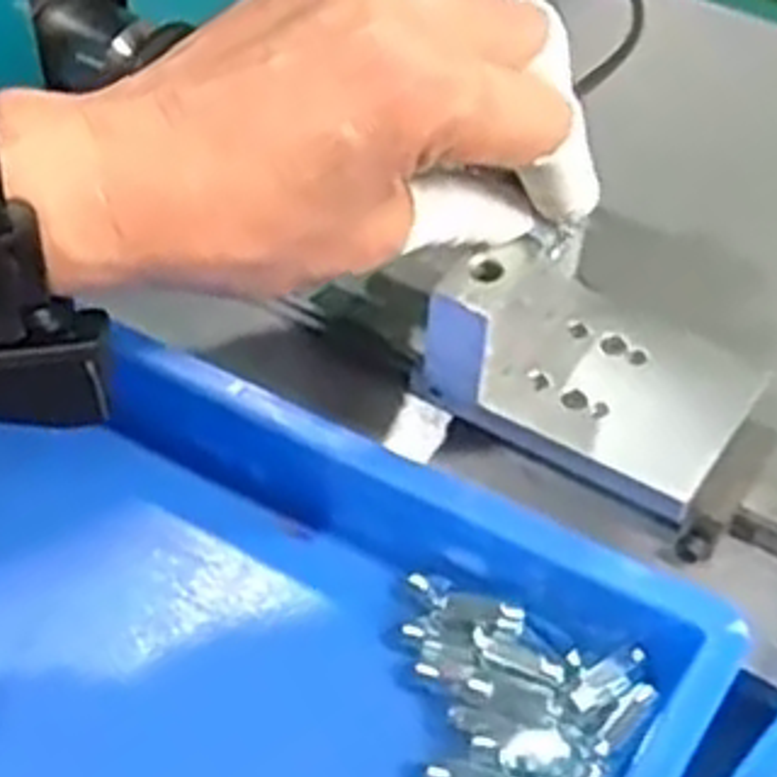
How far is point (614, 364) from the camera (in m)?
0.39
